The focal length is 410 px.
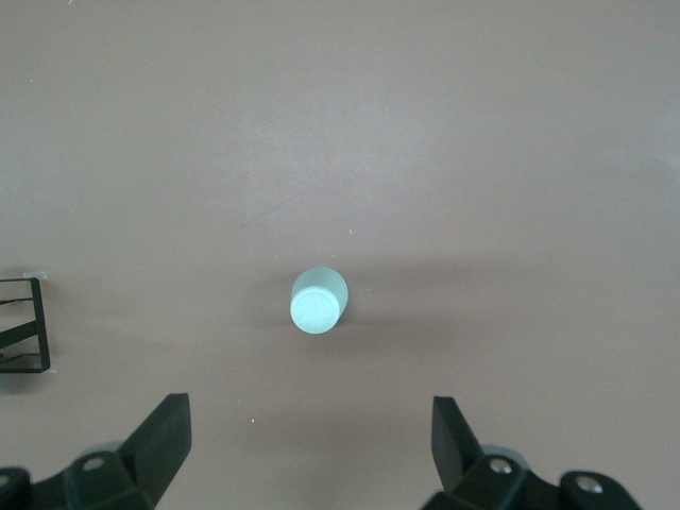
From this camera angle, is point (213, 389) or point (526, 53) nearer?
point (526, 53)

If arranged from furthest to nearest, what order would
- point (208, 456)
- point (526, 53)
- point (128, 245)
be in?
1. point (208, 456)
2. point (128, 245)
3. point (526, 53)

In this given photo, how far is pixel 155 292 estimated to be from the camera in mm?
556

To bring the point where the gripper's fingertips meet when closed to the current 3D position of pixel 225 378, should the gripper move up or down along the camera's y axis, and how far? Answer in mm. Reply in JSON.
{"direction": "down", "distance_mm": 110}

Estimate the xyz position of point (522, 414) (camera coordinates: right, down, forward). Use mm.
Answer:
(251, 221, 570)

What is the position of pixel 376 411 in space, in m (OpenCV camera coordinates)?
(0.047, 0.217, 0.573)

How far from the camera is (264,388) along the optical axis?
1.874 feet

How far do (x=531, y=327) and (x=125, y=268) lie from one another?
1.818 feet

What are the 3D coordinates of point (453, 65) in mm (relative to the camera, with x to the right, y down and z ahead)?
(138, -239, 510)

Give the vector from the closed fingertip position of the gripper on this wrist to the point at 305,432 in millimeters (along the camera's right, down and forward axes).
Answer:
(-42, 189, 415)

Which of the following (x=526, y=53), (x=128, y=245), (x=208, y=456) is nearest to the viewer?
(x=526, y=53)

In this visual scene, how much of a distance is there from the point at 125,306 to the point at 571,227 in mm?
605

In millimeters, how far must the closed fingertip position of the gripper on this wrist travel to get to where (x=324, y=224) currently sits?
390

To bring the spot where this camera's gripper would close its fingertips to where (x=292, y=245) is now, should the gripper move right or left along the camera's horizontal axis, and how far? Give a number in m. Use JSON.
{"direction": "left", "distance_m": 0.055}

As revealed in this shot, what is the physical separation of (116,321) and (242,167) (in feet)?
0.905

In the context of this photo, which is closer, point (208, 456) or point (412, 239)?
point (412, 239)

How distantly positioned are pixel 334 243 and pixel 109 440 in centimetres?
43.1

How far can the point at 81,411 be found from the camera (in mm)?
581

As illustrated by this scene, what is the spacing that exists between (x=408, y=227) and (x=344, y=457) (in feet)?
1.106

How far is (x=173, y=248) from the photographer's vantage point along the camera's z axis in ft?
1.796

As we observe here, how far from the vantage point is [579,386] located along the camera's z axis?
0.563 metres

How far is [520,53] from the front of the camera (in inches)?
19.95

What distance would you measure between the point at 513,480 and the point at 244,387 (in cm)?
52.1

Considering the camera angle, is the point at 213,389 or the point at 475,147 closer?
the point at 475,147

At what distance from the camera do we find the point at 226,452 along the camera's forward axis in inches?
23.04

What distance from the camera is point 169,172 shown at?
534 mm

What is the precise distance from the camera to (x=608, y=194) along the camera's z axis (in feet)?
1.732
